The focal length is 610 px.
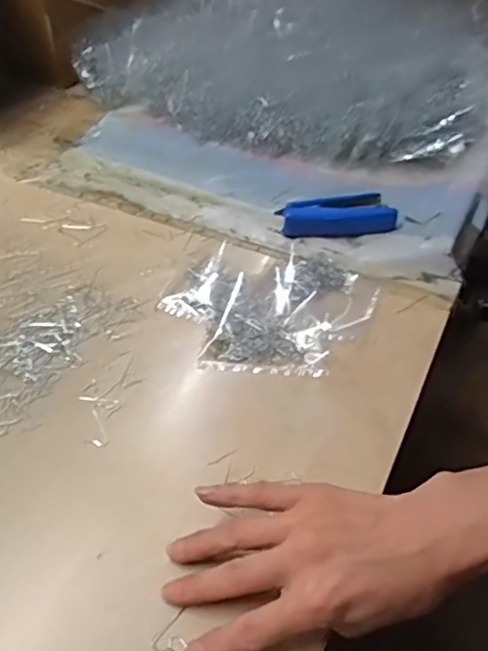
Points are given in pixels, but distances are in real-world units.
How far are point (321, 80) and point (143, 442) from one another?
0.44 meters

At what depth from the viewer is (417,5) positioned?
73.6 cm

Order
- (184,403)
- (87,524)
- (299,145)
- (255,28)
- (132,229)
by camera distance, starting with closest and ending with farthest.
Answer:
(87,524)
(184,403)
(132,229)
(299,145)
(255,28)

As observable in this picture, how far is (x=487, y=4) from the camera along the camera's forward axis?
0.76 m

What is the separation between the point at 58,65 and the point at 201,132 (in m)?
0.21

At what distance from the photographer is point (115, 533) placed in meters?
0.37

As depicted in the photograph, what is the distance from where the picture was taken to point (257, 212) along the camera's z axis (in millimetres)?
586

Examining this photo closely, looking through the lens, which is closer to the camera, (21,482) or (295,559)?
(295,559)

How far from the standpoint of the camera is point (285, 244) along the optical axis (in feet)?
1.79

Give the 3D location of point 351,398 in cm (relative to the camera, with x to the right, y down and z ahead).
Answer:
(7.6, 5.3, 44.3)

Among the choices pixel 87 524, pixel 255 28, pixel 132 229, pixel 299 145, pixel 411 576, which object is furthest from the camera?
pixel 255 28

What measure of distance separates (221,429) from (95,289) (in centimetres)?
17.4

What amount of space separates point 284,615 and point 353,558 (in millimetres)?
44

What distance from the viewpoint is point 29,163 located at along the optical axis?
2.065ft

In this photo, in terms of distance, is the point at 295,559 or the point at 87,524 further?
the point at 87,524

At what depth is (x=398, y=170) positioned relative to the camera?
2.062ft

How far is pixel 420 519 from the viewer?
322 millimetres

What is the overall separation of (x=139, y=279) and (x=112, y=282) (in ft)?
0.08

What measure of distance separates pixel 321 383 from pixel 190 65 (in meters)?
0.41

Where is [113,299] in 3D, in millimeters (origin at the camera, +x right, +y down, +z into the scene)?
(-111, -22, 505)

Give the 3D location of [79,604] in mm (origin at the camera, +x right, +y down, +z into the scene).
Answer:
(-96, 163, 341)

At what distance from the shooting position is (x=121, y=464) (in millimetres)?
403

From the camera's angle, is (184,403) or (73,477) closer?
(73,477)
